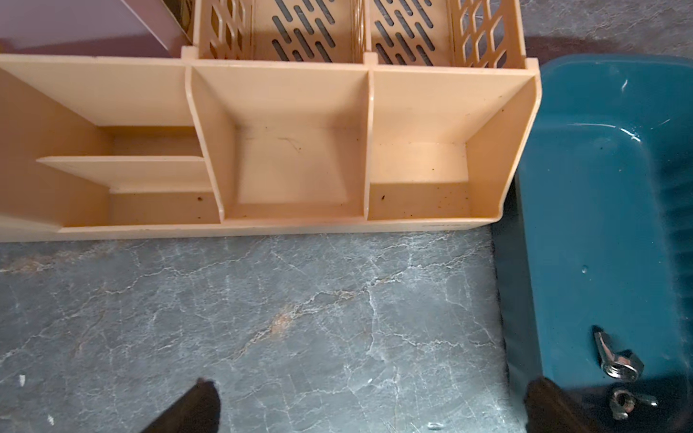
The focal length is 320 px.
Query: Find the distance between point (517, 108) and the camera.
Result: 16.5cm
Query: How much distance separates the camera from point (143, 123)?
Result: 20.0cm
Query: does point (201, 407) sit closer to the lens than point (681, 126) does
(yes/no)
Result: yes
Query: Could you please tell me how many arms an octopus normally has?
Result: An octopus normally has eight arms.
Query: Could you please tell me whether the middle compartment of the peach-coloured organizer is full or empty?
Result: Practically empty
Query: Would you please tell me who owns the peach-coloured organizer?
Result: Can't tell from the photo
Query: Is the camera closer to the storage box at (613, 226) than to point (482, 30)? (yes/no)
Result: no
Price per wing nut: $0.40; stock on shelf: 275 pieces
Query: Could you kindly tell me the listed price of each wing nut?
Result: Each wing nut is listed at $0.40.
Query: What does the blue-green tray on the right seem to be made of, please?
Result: Plastic
